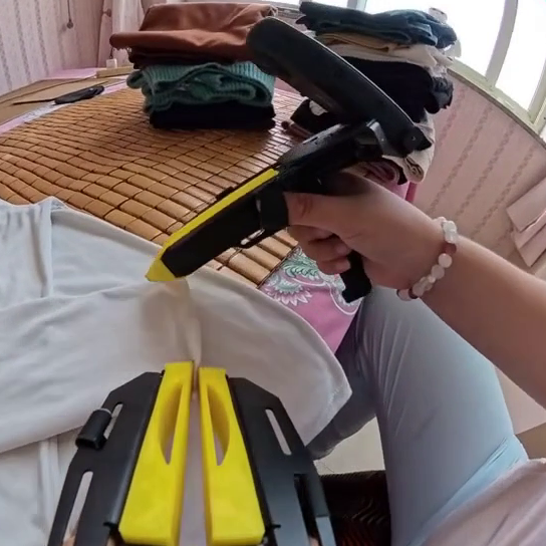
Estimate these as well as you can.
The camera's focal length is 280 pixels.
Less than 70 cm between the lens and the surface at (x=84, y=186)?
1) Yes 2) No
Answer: 1)
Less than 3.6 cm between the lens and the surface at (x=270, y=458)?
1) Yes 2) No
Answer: 2)
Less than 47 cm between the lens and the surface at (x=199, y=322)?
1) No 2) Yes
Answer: 2)
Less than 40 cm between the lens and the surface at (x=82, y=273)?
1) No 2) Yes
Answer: 2)
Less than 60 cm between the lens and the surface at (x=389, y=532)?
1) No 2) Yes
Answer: 2)
